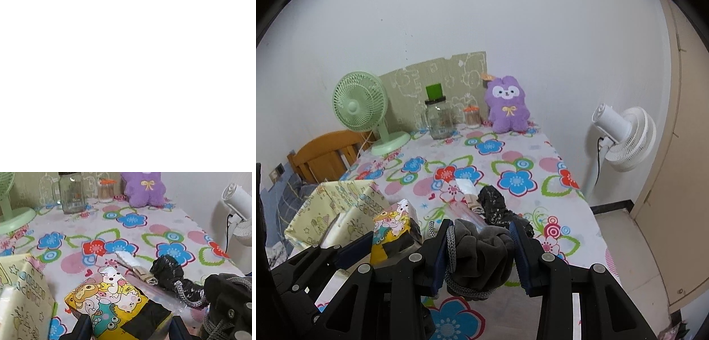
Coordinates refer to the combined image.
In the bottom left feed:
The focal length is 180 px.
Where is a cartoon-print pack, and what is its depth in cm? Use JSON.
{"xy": [119, 316], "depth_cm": 11.3}
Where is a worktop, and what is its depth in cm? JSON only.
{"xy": [142, 225], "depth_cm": 45.0}
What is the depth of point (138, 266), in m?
0.297
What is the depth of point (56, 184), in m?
0.572
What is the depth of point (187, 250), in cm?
37.2
